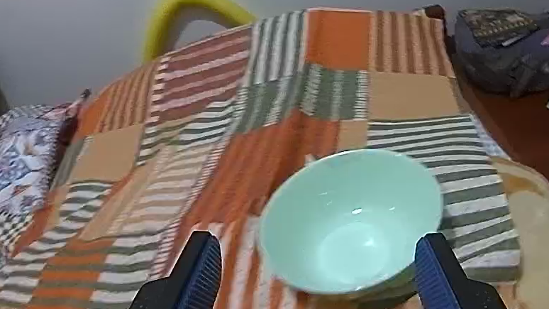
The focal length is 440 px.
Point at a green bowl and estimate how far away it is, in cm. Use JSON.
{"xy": [340, 229], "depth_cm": 38.1}
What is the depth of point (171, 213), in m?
0.48
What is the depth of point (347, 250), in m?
0.36
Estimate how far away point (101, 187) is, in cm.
65.1
